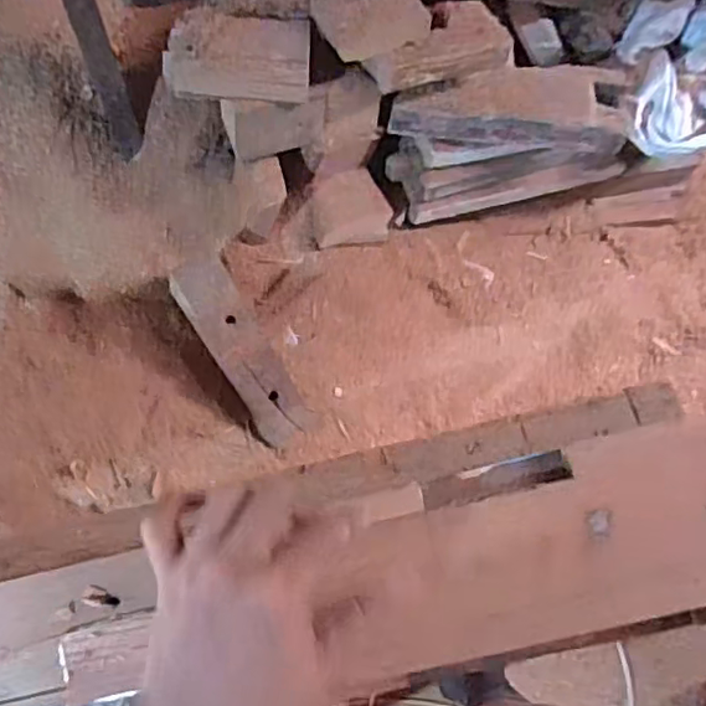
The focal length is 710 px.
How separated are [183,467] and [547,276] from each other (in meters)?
0.775

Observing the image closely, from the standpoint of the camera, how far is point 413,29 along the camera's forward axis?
0.972 metres

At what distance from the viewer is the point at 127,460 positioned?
0.999 m

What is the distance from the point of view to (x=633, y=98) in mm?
1202

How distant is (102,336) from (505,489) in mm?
807

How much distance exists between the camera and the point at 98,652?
378 mm

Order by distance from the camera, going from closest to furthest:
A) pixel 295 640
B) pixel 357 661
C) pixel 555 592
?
pixel 295 640 < pixel 357 661 < pixel 555 592

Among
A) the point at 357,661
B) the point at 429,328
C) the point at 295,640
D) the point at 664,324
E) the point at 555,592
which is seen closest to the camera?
the point at 295,640

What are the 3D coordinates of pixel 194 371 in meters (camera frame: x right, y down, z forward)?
(-0.247, 0.031, 1.071)

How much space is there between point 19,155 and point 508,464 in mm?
906

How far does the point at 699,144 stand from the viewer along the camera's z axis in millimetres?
1218

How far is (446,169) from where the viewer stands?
115.1cm

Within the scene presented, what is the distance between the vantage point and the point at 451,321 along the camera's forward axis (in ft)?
4.290

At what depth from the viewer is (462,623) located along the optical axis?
38.0cm

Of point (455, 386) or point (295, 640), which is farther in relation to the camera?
point (455, 386)

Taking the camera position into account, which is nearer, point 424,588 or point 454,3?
point 424,588

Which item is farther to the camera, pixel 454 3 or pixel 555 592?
pixel 454 3

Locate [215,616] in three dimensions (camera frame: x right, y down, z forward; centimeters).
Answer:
(-6.4, 12.2, 31.3)

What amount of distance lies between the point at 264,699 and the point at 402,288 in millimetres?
985

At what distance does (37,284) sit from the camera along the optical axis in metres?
1.055

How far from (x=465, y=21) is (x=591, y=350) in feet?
2.134

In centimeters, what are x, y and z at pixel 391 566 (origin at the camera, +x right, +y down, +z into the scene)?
(1.9, 11.2, 36.3)

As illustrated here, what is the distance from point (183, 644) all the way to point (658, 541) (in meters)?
0.267
